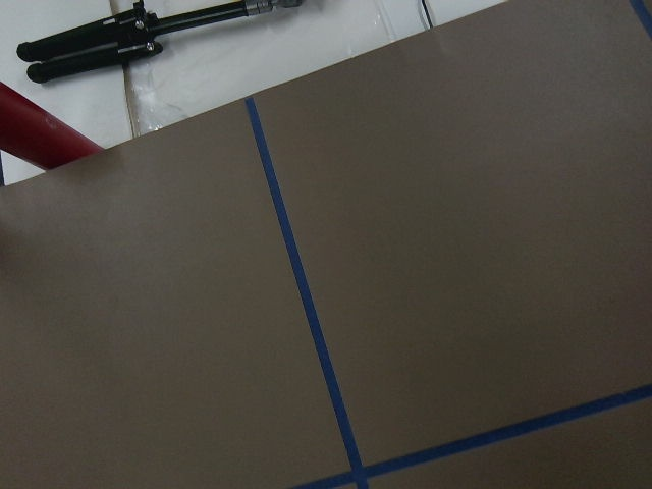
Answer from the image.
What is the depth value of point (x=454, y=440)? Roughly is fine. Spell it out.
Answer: Forty-one centimetres
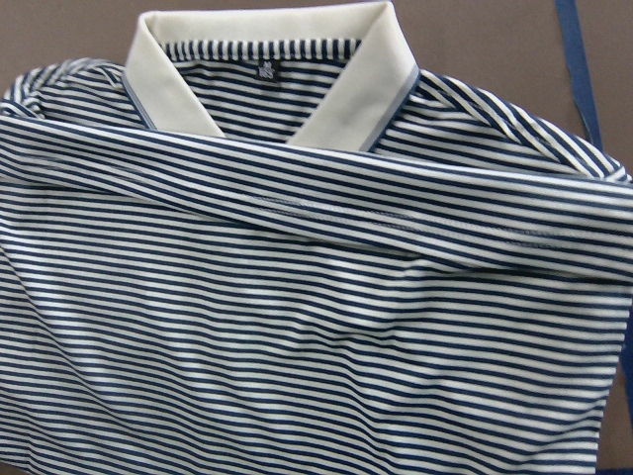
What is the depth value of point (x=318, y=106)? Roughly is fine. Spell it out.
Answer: Twenty-eight centimetres
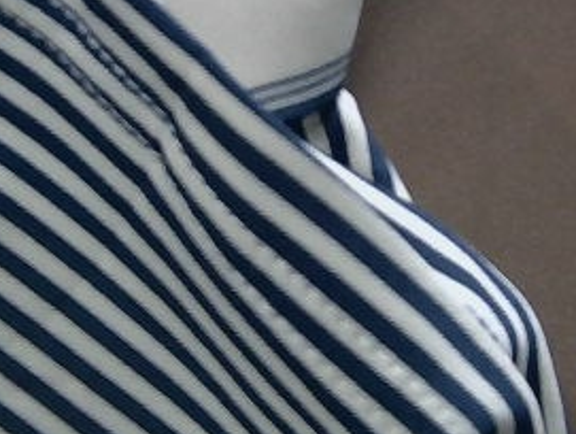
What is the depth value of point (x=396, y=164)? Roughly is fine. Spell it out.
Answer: Sixteen centimetres
